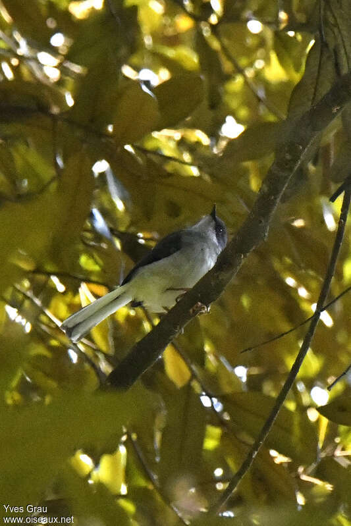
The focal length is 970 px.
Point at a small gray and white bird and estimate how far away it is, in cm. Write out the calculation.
Position in the image: (159, 275)
Edge pixels: (68, 336), (226, 229)
Size in pixels = √((226 − 68)² + (336 − 229)²) = 191 px
Actual size ≈ 11.0 cm
Distance = focal length × actual size / size in pixels = 970 × 11.0 / 191 = 55.9 cm
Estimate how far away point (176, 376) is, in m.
0.442
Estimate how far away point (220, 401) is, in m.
0.426
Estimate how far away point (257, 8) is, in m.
0.518
